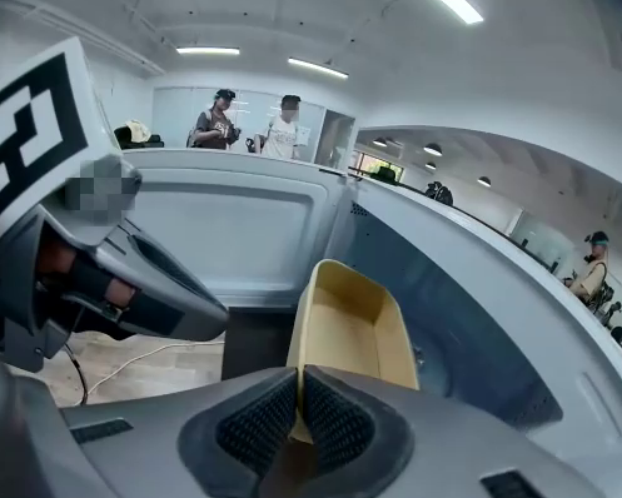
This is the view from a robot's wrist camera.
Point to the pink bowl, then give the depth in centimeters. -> Not found.
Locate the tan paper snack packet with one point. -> No tan paper snack packet in view.
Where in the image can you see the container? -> (358,325)
